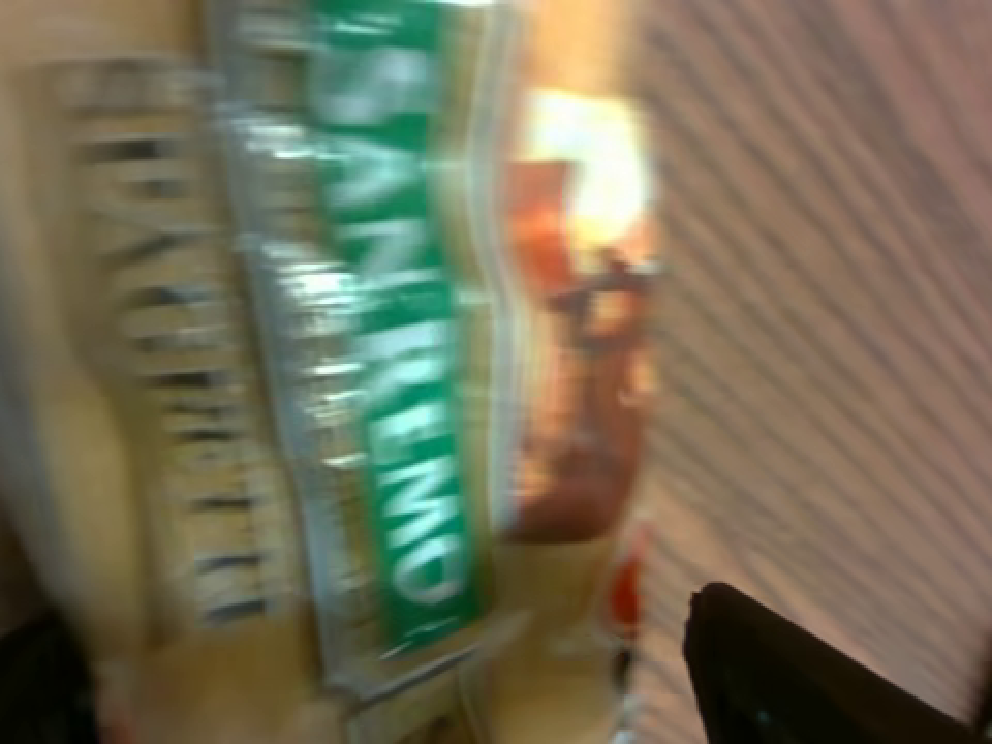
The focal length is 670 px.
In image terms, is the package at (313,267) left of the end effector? yes
